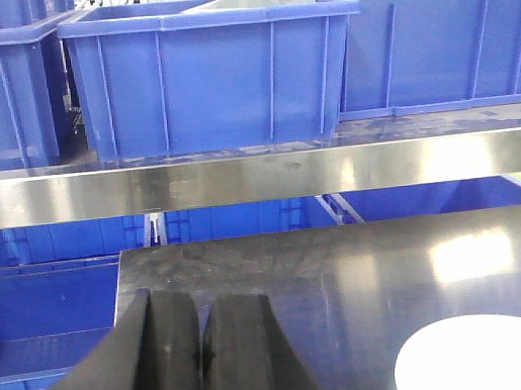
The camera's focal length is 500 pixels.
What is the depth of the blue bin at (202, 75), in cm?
61.3
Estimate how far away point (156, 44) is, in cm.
57.9
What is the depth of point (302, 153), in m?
0.58
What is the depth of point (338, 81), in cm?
62.8
